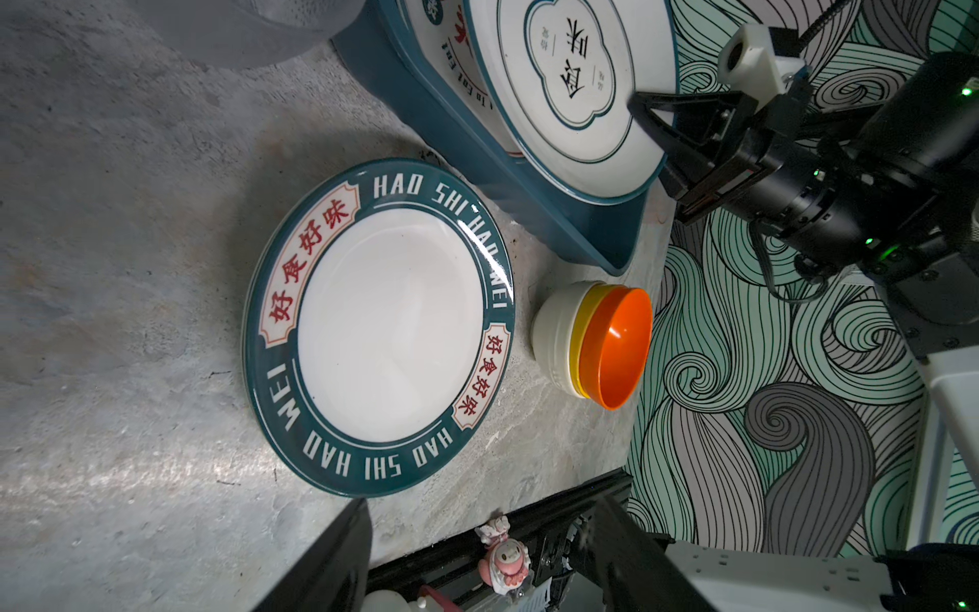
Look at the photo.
Is the yellow bowl at pixel (593, 298) positioned on the right or on the left of the round white green-rimmed plate at pixel (379, 311), as seen in the image?
right
If the orange bowl at pixel (630, 320) is the reference, is the round white green-rimmed plate at pixel (379, 311) farther from the camera or closer?
closer
The round white green-rimmed plate at pixel (379, 311) is the target. Which way does the orange bowl at pixel (630, 320) have to move in the image to reach it, right or left?
left
Quick check: if the gripper pushes 10 cm straight ahead, do the fingertips stop short of the yellow bowl at pixel (593, 298)?
yes
